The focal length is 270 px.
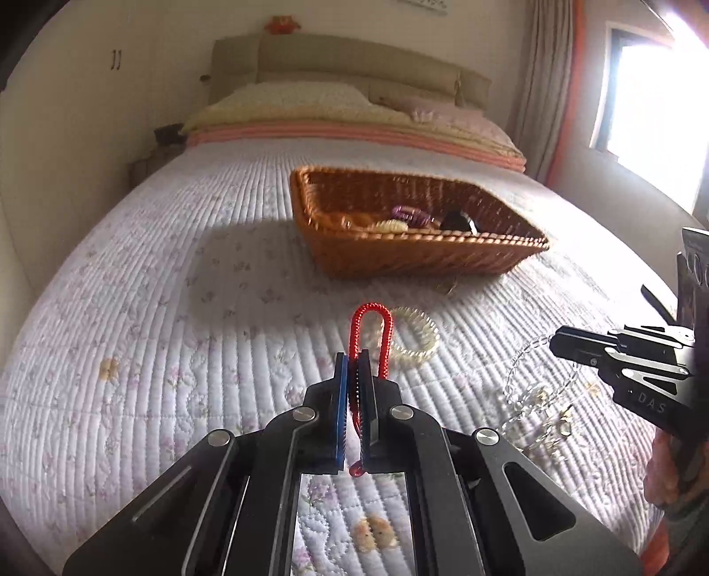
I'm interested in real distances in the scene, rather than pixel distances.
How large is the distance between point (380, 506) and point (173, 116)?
6.856 ft

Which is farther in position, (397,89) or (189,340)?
(397,89)

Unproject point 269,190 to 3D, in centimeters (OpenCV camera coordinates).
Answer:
(-14.1, -17.0, 41.6)

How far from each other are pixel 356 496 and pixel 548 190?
1.506 meters

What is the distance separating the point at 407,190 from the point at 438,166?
0.549 metres

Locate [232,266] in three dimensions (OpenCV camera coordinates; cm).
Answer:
(-11.9, -2.7, 24.7)

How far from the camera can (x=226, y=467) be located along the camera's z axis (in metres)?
0.054

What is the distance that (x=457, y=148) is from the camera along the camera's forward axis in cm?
112.1

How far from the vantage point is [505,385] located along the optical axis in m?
0.178

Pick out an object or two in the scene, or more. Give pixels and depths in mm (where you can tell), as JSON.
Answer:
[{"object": "quilted bed", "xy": [155, 310], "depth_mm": 188}, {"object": "red cord bracelet", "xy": [371, 337]}]

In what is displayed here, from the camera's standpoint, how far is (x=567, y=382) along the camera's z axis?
0.180m

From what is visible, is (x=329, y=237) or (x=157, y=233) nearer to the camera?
(x=329, y=237)

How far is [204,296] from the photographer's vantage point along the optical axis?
210mm

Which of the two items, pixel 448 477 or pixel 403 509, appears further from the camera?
pixel 403 509

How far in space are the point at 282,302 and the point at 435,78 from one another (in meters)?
1.906

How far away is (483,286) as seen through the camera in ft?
0.908

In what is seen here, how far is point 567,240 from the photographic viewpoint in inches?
18.89

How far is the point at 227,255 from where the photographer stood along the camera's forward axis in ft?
0.852
